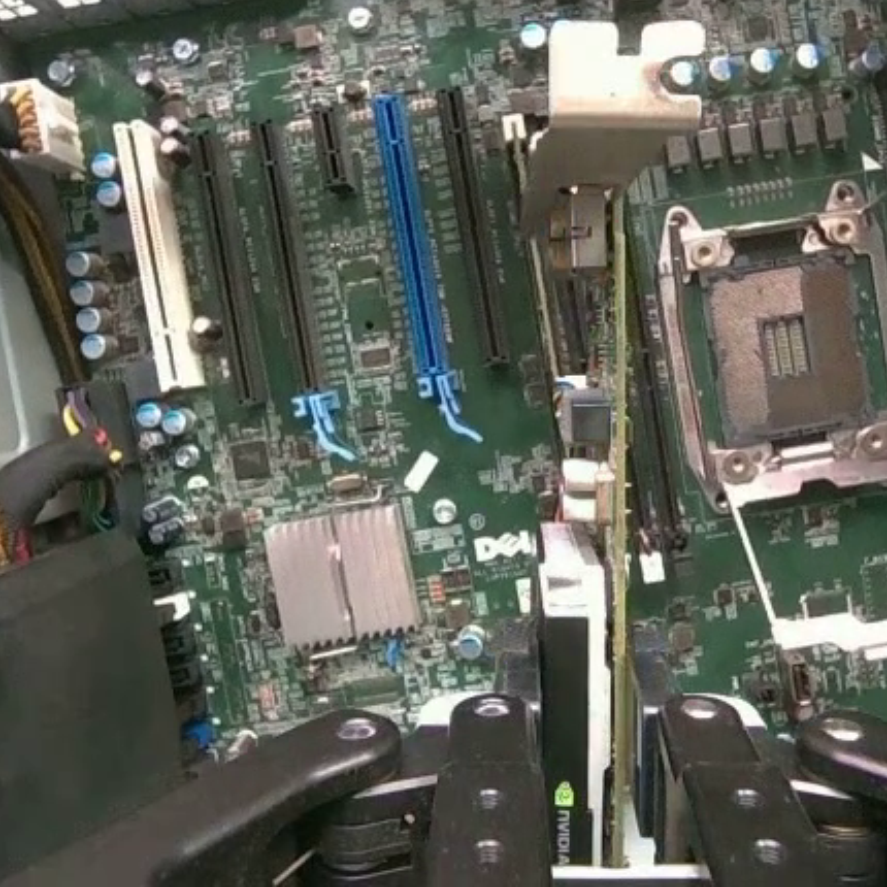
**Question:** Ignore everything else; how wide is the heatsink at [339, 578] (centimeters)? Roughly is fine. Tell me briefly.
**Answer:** Approximately 4 cm.

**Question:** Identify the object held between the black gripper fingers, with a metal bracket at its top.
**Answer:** an NVIDIA graphics card

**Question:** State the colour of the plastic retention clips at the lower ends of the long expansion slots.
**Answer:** light blue

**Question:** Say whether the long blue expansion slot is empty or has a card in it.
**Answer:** empty

